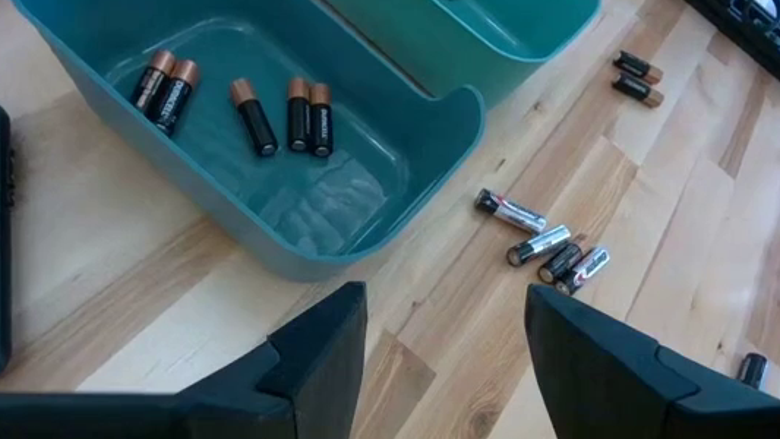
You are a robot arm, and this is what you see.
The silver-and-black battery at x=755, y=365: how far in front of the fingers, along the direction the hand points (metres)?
0.191 m
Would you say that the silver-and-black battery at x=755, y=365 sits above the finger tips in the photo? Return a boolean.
false
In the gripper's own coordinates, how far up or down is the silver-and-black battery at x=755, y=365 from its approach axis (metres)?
down: 0.157 m
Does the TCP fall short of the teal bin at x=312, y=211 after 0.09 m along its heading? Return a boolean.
true
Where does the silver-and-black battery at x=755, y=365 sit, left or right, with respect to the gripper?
right
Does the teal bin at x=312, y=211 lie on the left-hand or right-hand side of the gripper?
left
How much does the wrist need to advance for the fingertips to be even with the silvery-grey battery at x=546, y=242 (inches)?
7.9 in
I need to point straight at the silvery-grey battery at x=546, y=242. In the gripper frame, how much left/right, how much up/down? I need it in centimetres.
right: 8.3 cm, then down: 6.4 cm
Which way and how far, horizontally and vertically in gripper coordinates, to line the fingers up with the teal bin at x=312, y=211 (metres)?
left: 0.067 m, then down: 0.033 m
